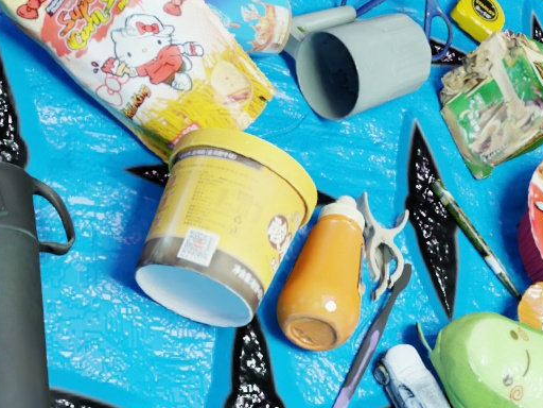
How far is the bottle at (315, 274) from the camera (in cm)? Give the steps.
Opposite edges: (356, 203), (290, 341)
Actual span ≈ 12.8 cm
Span in the image = √((356 − 290)² + (341 − 203)²) = 153 px
Focal length ≈ 970 px
Depth = focal length × actual span / span in the image = 970 × 12.8 / 153 = 81.2 cm
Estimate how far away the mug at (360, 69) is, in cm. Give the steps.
Opposite edges: (293, 63), (431, 63)
Actual span ≈ 13.0 cm
Span in the image = 431 − 293 = 138 px
Depth = focal length × actual span / span in the image = 970 × 13.0 / 138 = 91.4 cm
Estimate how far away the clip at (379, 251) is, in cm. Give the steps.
Opposite edges: (366, 191), (380, 296)
Actual span ≈ 9.4 cm
Span in the image = √((380 − 366)² + (296 − 191)²) = 106 px
Depth = focal length × actual span / span in the image = 970 × 9.4 / 106 = 86.0 cm
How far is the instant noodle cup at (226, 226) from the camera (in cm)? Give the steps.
Opposite edges: (261, 138), (182, 315)
Actual span ≈ 14.7 cm
Span in the image = √((261 − 182)² + (315 − 138)²) = 194 px
Depth = focal length × actual span / span in the image = 970 × 14.7 / 194 = 73.5 cm
